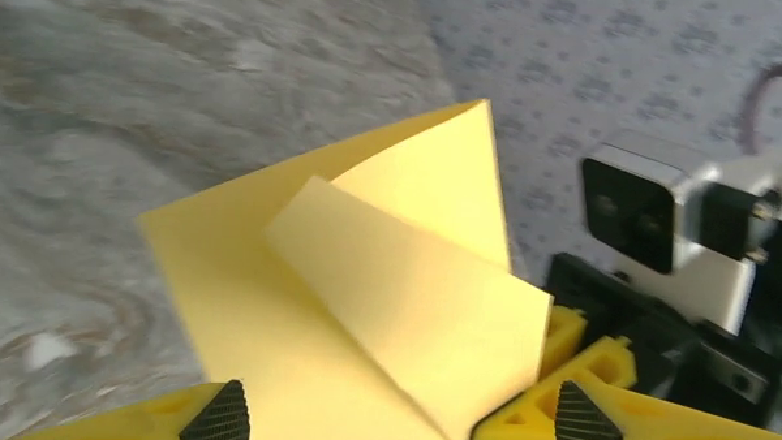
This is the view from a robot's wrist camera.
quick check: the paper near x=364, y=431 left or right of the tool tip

Left.

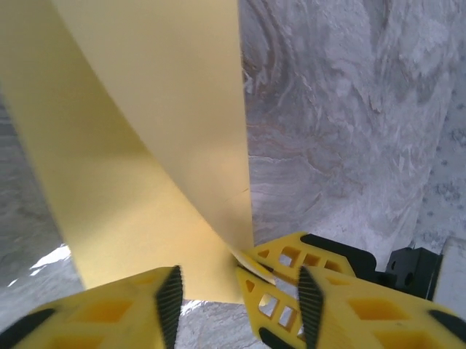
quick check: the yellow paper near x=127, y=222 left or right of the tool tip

Left.

